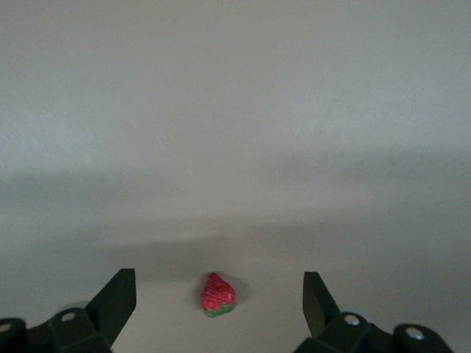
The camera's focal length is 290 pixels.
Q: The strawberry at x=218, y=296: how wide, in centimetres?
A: Around 3.0 centimetres.
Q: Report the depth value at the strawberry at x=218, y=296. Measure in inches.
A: Around 9.8 inches.
